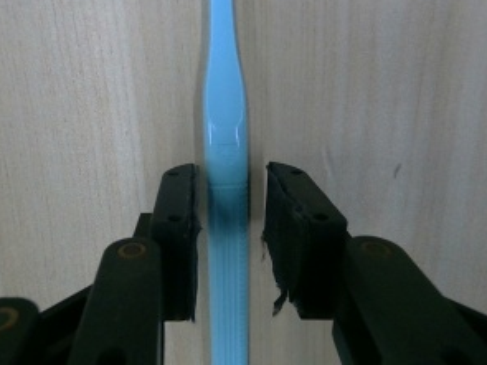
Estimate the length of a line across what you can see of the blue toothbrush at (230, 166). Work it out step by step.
Actual size ≈ 1.1 cm
Edge pixels: (205, 166), (248, 166)
Apparent size = 248 - 205 = 43 px
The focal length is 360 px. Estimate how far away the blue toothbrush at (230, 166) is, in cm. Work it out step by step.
Distance from the camera = focal length * actual size / apparent size = 360 * 1.1 / 43 = 9.2 cm
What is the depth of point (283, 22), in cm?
10.3
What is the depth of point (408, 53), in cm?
10.5
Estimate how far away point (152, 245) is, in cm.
6.8
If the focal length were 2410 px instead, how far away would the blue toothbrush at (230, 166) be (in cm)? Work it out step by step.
Distance from the camera = focal length * actual size / apparent size = 2410 * 1.1 / 43 = 61.7 cm
